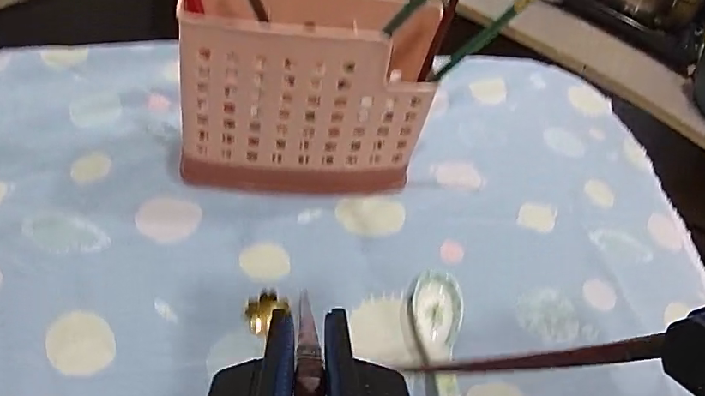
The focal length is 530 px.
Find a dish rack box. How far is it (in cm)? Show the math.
Pixel: (300, 103)
Endpoints: (180, 80), (433, 98)
Size in the image = sqrt((433 - 180)**2 + (98 - 80)**2) = 254 px
Physical size ~ 18.2 cm
Depth = focal length * physical size / size in the image = 530 * 18.2 / 254 = 38.0 cm
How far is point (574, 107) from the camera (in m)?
0.552
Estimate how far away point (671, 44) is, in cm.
73.3
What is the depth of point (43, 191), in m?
0.379
